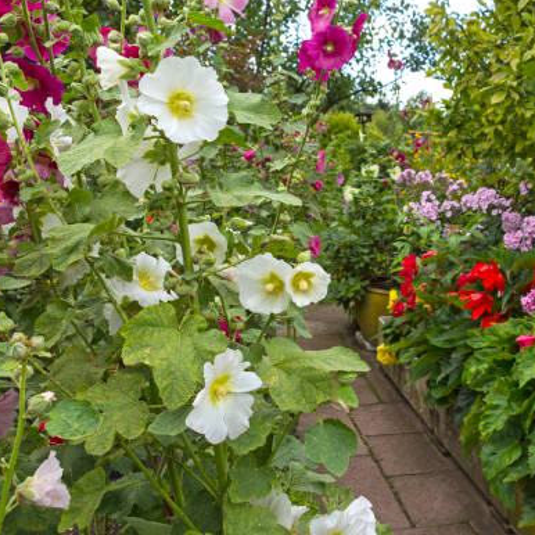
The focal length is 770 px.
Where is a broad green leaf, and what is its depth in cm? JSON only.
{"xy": [117, 410], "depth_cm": 93.6}
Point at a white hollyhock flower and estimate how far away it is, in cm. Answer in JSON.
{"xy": [223, 398], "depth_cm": 93.3}
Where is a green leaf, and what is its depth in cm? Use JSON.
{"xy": [169, 352], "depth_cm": 90.1}
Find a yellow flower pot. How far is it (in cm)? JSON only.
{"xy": [372, 311], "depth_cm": 366.8}
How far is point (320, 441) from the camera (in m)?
0.999
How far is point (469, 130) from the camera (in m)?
3.034
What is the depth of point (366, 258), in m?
3.684
